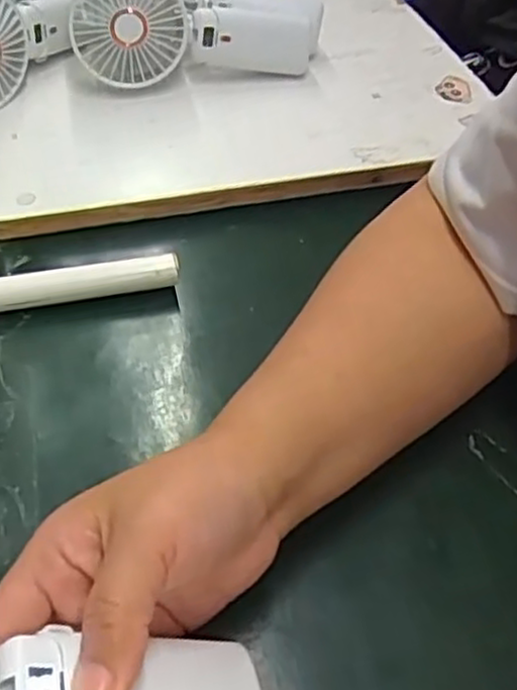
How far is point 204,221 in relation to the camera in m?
0.48

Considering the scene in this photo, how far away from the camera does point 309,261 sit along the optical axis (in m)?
0.47

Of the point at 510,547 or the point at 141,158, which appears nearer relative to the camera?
the point at 510,547

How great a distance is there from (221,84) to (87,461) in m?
0.33

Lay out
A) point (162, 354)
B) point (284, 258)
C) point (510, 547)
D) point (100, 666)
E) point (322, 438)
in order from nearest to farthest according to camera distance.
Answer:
1. point (100, 666)
2. point (322, 438)
3. point (510, 547)
4. point (162, 354)
5. point (284, 258)

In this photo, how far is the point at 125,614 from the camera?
0.24 meters

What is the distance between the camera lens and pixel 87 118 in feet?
1.69

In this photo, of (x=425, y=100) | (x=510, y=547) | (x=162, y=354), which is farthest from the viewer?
(x=425, y=100)

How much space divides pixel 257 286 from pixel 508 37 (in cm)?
62.8

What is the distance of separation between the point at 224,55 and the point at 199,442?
35.0 cm

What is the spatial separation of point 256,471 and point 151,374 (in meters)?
0.13

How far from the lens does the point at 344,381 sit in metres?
0.33

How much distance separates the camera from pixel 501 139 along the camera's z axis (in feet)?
1.05

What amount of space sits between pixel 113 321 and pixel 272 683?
20.5cm

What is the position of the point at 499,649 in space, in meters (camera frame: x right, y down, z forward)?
(0.098, 0.122, 0.330)

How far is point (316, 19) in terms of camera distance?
553 millimetres

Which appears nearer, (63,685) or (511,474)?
(63,685)

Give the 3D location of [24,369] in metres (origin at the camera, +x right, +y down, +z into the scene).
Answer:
(-0.126, 0.013, 0.395)

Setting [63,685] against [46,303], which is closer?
[63,685]

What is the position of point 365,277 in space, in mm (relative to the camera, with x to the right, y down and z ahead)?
(52, -34, 361)

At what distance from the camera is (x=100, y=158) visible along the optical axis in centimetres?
48.4

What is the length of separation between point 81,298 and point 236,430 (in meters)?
0.17

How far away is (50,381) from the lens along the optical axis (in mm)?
392
